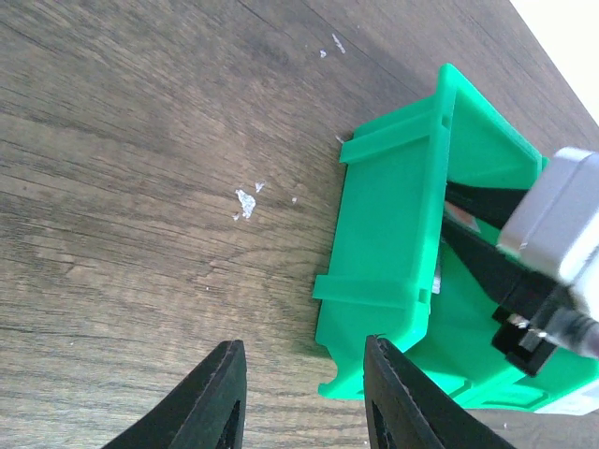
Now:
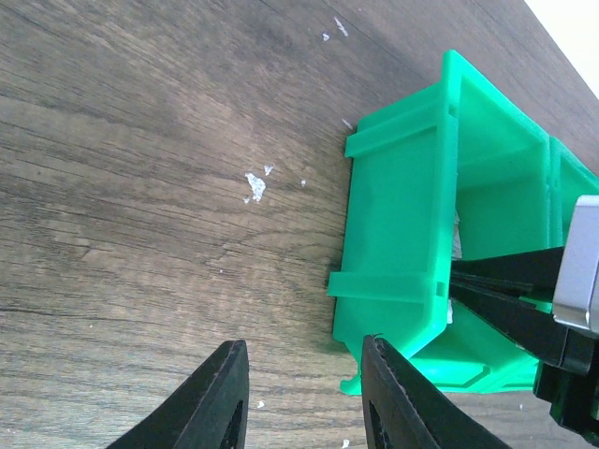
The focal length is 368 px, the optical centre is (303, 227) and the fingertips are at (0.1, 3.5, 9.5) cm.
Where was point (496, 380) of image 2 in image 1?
[476, 395]
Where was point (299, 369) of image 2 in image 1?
[282, 387]
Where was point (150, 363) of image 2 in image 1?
[130, 381]
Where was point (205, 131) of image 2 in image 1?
[196, 147]
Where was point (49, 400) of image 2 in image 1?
[25, 419]
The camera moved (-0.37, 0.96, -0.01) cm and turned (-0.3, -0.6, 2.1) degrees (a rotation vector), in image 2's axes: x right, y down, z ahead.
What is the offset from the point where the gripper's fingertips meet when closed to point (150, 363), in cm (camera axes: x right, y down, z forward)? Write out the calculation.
Same point in image 1: (130, 381)
Lens distortion: small
With the camera's turn undone = (130, 381) rotated by (0.3, 0.6, -2.1) degrees = (141, 384)
Parallax in y = 384 − 363 = 21 px
Pixels from centre = 384 − 227 = 157 px
Depth = (focal length × move down − pixels from centre × move ahead) / parallax = (368 × 0.96 − 157 × (-0.01)) / 21 = (353.28 − (-1.57)) / 21 = 354.85 / 21 = 16.9 cm
Right of the camera = (x − centre x) × depth / focal length = (150 − 303) × 16.9 / 368 = -7.0 cm
Down from the camera = (y − centre y) × depth / focal length = (363 − 227) × 16.9 / 368 = 6.2 cm
Offset = (right, down, depth) − fingertips = (-7.0, 6.2, 16.9) − (0.1, 3.5, 9.5) = (-7.1, 2.7, 7.4) cm
Between the fingers? no
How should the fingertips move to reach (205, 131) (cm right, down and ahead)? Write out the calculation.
Same point in image 1: (196, 147)
Lens distortion: small
With the camera's turn undone = (196, 147) rotated by (0.3, 0.6, -2.1) degrees = (197, 149)
Parallax in y = 149 − 131 = 18 px
Pixels from centre = 149 − 227 = -78 px
Depth = (focal length × move down − pixels from centre × move ahead) / parallax = (368 × 0.96 − (-78) × (-0.01)) / 18 = (353.28 − 0.78) / 18 = 352.5 / 18 = 19.6 cm
Right of the camera = (x − centre x) × depth / focal length = (205 − 303) × 19.6 / 368 = -5.2 cm
Down from the camera = (y − centre y) × depth / focal length = (131 − 227) × 19.6 / 368 = -5.1 cm
Offset = (right, down, depth) − fingertips = (-5.2, -5.1, 19.6) − (0.1, 3.5, 9.5) = (-5.3, -8.6, 10.1) cm
Between the fingers? no
